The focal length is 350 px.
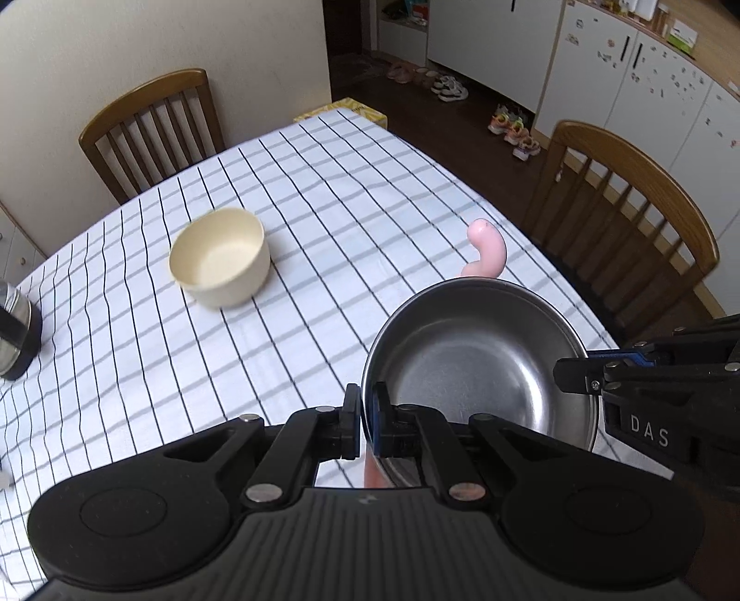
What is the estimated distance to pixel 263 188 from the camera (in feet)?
1.54

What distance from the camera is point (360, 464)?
11.27 inches

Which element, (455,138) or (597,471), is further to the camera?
(455,138)

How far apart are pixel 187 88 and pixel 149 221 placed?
70.0 cm

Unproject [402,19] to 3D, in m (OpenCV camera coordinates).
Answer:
(0.290, -2.303, 2.035)

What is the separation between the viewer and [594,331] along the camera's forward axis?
0.34 m

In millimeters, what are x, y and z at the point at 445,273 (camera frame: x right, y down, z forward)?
(90, -39, 386)

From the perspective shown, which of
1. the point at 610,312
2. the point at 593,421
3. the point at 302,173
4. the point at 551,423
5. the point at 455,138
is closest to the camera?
the point at 593,421

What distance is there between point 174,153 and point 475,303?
48.10 inches

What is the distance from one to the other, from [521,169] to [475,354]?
184.2 centimetres

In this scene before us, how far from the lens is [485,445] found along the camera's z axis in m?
0.08

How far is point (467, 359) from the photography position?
17.4 cm

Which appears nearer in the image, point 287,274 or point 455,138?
point 287,274

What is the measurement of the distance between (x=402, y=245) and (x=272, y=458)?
357 millimetres

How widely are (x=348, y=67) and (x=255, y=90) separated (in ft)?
6.01

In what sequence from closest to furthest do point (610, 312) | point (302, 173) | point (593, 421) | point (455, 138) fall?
1. point (593, 421)
2. point (302, 173)
3. point (610, 312)
4. point (455, 138)

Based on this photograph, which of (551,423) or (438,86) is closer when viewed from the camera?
(551,423)

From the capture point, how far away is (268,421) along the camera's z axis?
0.31 meters

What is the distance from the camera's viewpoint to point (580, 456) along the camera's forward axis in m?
0.07

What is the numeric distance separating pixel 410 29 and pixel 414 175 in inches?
97.41

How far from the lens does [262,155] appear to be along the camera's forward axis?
514 mm

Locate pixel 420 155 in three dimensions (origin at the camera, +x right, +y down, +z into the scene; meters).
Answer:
(0.085, -0.239, 0.501)

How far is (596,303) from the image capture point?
0.74 m
